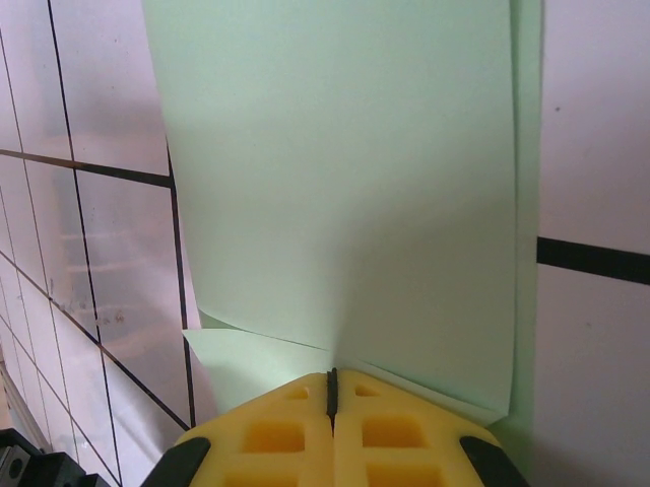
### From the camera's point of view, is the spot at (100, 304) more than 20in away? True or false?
false

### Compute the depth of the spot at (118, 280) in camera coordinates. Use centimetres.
Roughly 18.5cm from the viewpoint.

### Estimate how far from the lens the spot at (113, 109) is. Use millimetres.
Approximately 153mm.

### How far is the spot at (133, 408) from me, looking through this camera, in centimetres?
I'd say 20.6cm.

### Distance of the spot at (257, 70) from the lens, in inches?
About 3.7in.

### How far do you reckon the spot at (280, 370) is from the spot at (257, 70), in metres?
Around 0.078m.

